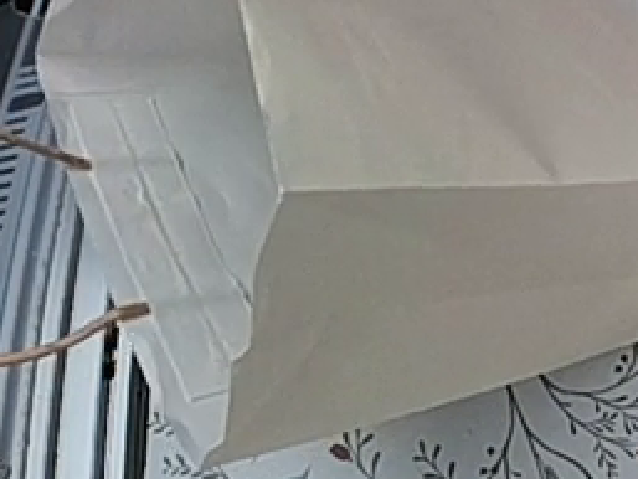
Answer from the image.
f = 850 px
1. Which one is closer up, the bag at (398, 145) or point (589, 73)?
the bag at (398, 145)
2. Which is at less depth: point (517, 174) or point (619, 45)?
point (517, 174)
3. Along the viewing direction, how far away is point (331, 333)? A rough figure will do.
23 cm
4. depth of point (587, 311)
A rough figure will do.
30 cm
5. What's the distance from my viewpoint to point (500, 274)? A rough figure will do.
25 cm
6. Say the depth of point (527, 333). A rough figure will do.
29 cm
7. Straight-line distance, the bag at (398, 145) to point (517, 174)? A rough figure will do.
4 cm
